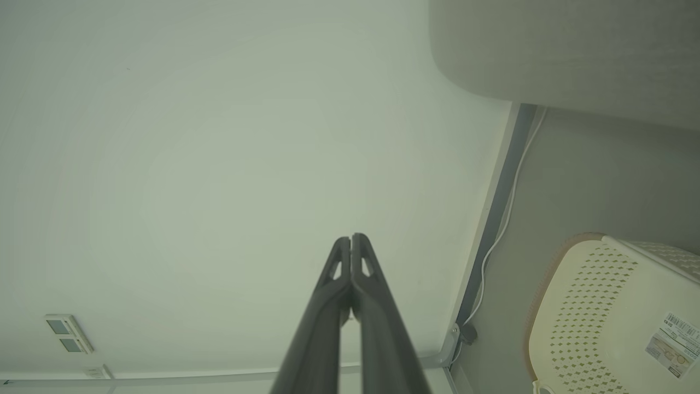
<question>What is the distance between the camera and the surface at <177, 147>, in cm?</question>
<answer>60.0</answer>
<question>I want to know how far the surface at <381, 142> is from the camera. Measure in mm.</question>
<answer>652</answer>
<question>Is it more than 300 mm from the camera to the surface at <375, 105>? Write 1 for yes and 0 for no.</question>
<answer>1</answer>
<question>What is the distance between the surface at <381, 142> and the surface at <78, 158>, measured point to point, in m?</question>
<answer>0.694</answer>
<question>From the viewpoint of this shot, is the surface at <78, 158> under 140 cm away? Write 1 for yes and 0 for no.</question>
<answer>1</answer>
